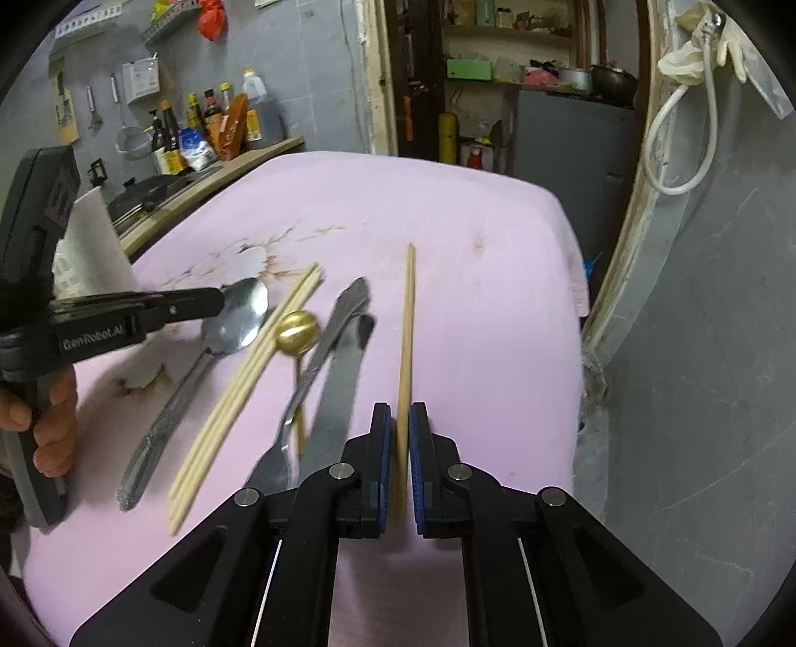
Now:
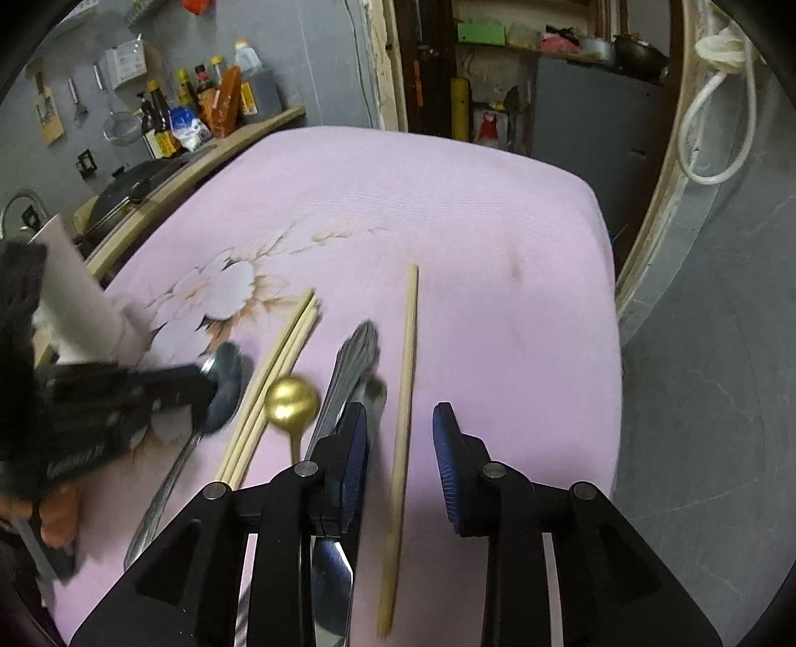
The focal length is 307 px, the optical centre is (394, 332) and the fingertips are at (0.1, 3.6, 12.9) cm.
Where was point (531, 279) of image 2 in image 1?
[490, 251]
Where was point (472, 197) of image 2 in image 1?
[447, 201]
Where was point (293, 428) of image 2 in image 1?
[297, 351]
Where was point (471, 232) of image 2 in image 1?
[443, 224]
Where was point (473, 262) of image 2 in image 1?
[444, 242]
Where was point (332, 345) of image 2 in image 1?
[331, 296]
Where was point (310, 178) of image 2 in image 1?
[312, 189]
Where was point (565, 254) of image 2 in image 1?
[522, 237]
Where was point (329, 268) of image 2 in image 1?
[329, 249]
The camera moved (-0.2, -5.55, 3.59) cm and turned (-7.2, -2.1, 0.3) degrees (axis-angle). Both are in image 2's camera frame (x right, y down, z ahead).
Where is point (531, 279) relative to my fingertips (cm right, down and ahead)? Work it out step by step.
Match in image 1: (490, 251)
Lens distortion: small
With the camera's turn undone = (490, 251) rotated by (7.2, 2.1, -0.3) degrees = (506, 206)
Shift in y = 206 - 279 = -73 px
Pixels from centre = 206 - 332 = -126 px
Depth = (focal length · move down - pixels from centre · move ahead) / shift = (307 · (-5.55) - (-126) · 3.59) / (-73) = (-1703.85 - (-452.34)) / (-73) = -1251.51 / (-73) = 17.1 cm
Right of the camera ≈ 8.3 cm
Down from the camera ≈ -3.2 cm
From the fingertips = (right, down, depth) - fingertips = (8.3, -3.2, 17.1) - (0.1, 3.6, 12.9) = (8.2, -6.8, 4.2) cm
Is that point where the fingertips would close? no
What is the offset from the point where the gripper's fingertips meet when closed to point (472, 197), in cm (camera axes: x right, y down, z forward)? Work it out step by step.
Match in image 1: (447, 201)
Lens distortion: small
With the camera's turn undone = (447, 201) rotated by (7.2, 2.1, -0.3) degrees = (462, 151)
Shift in y = 151 - 197 = -46 px
Pixels from centre = 151 - 332 = -181 px
Depth = (focal length · move down - pixels from centre · move ahead) / shift = (307 · (-5.55) - (-181) · 3.59) / (-46) = (-1703.85 - (-649.79)) / (-46) = -1054.06 / (-46) = 22.9 cm
Right of the camera ≈ 6.4 cm
Down from the camera ≈ -11.0 cm
From the fingertips = (right, down, depth) - fingertips = (6.4, -11.0, 22.9) - (0.1, 3.6, 12.9) = (6.3, -14.6, 10.0) cm
Is that point where the fingertips would close? no
